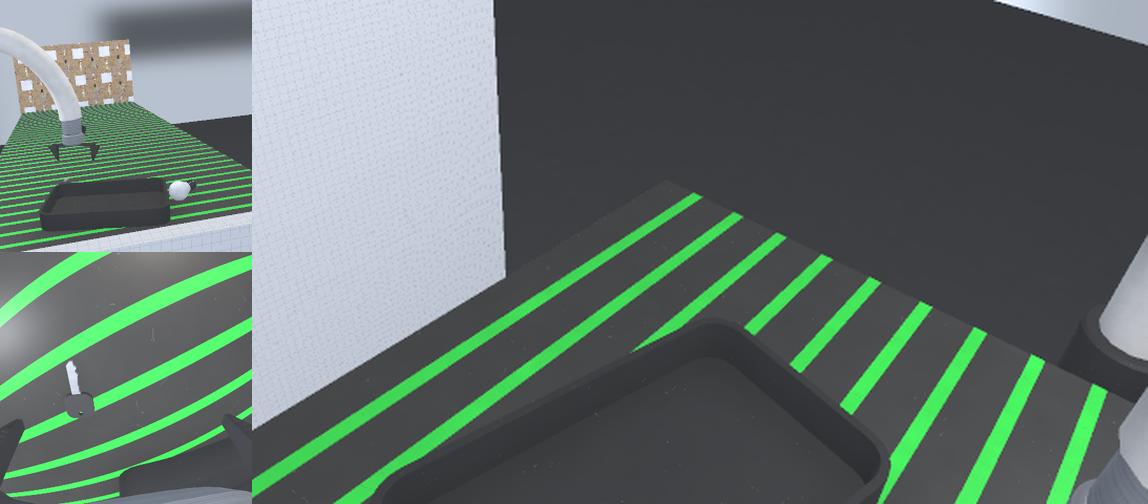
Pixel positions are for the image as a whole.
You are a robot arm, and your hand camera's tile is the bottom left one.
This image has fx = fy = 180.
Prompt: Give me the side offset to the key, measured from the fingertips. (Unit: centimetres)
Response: left: 3.4 centimeters

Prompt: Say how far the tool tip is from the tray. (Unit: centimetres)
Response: approximately 14.3 centimeters

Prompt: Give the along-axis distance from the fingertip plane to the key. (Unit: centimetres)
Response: approximately 5.8 centimeters

